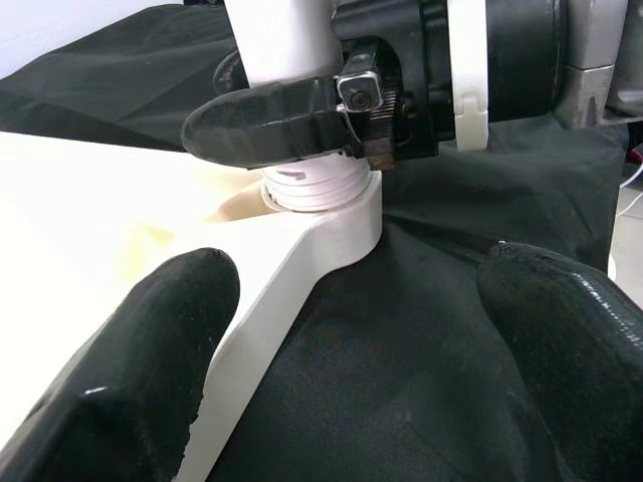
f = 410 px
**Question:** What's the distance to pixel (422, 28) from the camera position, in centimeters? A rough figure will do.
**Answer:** 10

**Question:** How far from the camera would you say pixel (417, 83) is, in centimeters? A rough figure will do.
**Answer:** 11

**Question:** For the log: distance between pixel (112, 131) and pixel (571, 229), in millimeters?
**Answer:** 293

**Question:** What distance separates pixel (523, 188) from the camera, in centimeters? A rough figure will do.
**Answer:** 20

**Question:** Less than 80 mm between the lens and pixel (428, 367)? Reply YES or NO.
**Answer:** NO

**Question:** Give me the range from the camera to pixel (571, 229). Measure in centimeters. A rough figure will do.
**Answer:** 18

